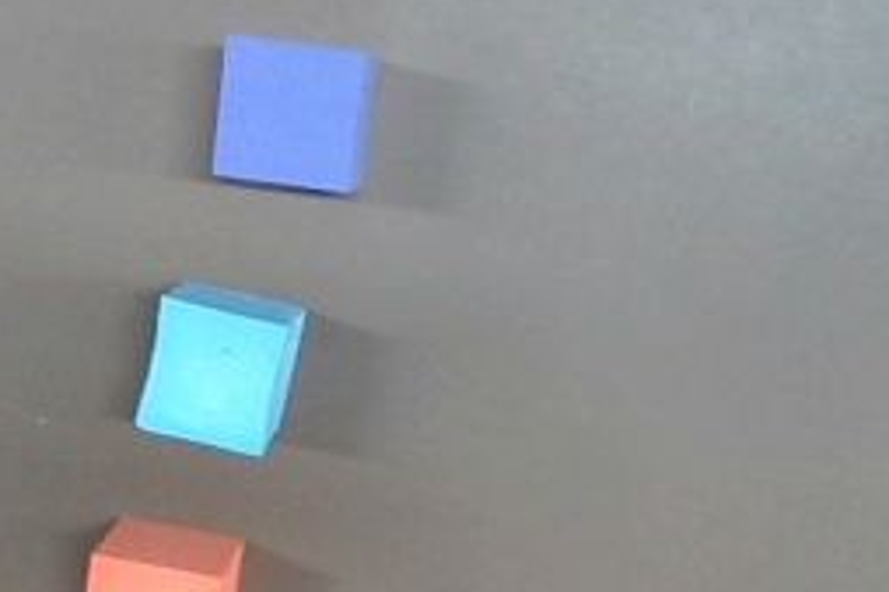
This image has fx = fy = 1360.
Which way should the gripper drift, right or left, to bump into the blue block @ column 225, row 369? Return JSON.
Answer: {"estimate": "left"}
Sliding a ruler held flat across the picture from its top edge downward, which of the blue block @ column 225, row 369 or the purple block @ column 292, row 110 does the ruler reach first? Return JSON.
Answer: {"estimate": "the purple block"}
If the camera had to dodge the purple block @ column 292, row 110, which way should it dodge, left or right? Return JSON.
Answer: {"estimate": "right"}
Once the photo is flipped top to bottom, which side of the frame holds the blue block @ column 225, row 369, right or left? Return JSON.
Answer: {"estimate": "left"}
